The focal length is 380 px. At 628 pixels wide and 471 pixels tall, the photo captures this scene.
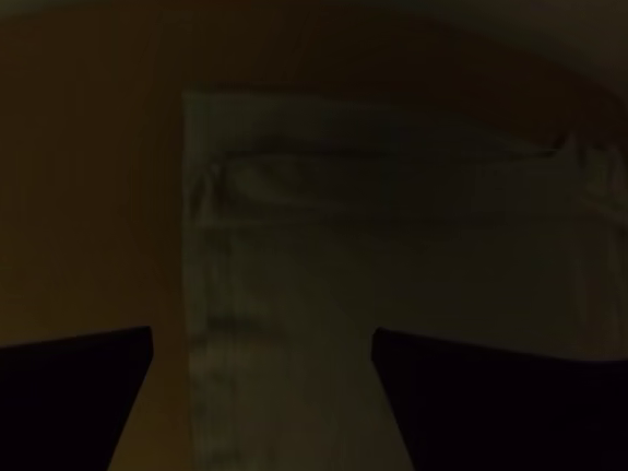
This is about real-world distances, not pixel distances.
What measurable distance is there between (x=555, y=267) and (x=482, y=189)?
12.3 centimetres

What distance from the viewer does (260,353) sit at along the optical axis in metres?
0.23

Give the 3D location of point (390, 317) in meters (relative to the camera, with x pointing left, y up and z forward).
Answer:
(-0.057, -0.059, 0.269)

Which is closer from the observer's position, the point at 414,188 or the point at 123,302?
the point at 123,302

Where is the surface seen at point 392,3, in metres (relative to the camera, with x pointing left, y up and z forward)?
(-0.117, 0.312, 0.435)

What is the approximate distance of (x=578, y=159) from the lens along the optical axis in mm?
409

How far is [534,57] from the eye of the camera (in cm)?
50.1

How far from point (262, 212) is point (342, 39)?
0.23m

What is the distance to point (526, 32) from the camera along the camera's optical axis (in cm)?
50.7

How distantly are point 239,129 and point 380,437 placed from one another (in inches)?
10.07

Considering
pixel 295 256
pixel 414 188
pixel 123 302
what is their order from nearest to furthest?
pixel 123 302 → pixel 295 256 → pixel 414 188

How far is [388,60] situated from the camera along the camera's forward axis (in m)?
0.37

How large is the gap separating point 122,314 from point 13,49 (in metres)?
0.30

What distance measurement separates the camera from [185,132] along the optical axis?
27.5 cm

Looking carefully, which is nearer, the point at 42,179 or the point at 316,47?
the point at 42,179

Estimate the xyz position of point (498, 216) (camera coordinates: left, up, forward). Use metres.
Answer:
(-0.179, 0.018, 0.334)

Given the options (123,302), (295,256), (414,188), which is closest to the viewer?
(123,302)

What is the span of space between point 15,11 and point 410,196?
0.48 meters

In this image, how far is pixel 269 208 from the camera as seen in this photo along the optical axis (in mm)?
270

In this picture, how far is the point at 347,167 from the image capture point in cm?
29.9

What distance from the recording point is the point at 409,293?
281mm

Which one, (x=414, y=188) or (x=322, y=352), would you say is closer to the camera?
(x=322, y=352)

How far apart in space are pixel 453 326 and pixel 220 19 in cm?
36.0
